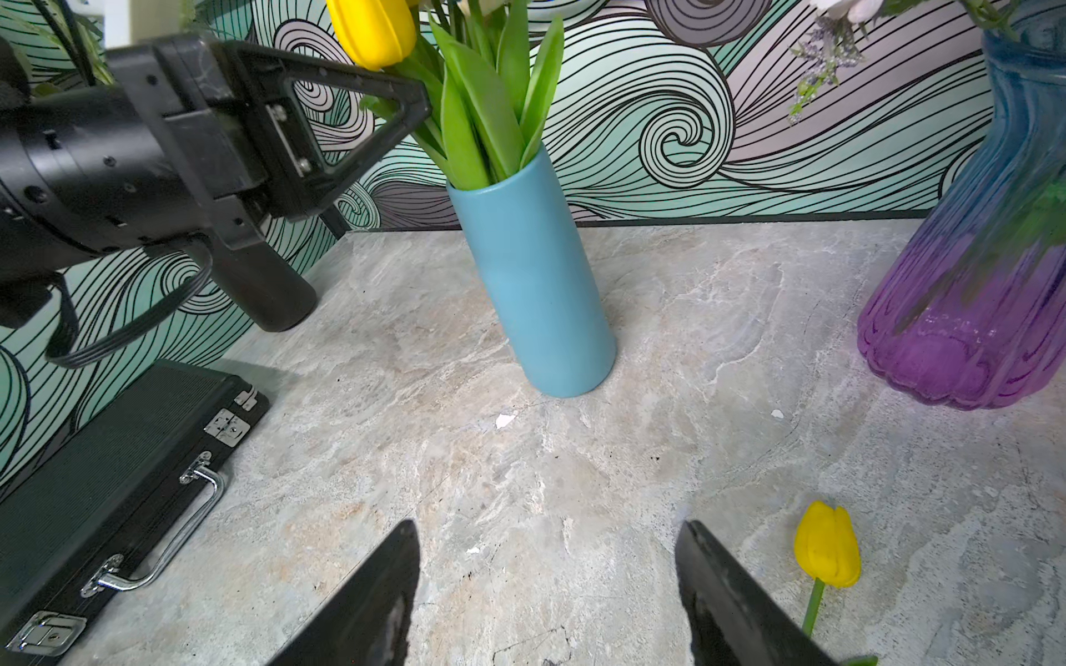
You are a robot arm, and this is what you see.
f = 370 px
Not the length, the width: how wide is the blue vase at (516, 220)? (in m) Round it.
0.09
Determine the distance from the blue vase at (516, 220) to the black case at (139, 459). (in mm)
492
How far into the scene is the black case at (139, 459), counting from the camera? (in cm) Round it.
41
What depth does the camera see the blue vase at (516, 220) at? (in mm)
256
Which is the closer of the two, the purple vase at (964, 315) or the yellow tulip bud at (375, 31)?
yellow tulip bud
